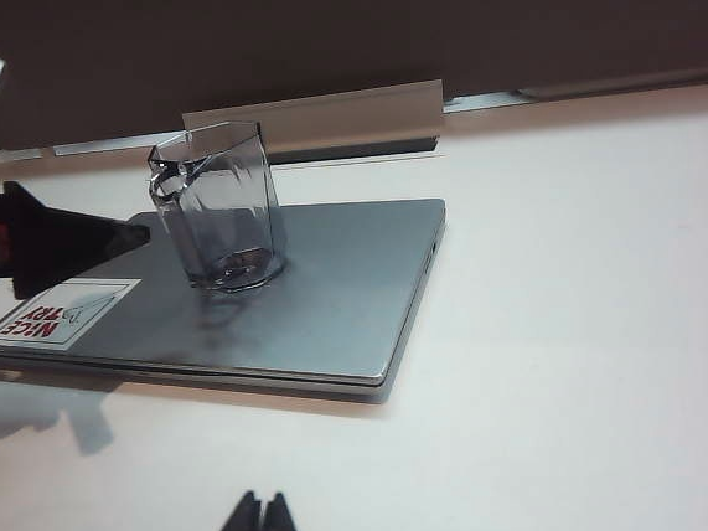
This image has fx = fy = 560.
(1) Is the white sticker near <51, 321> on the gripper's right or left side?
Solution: Left
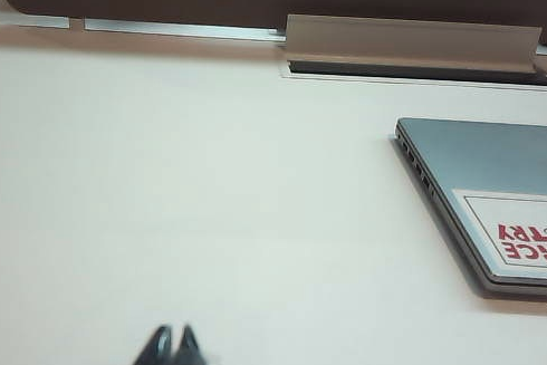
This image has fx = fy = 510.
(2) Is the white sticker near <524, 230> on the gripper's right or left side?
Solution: Right
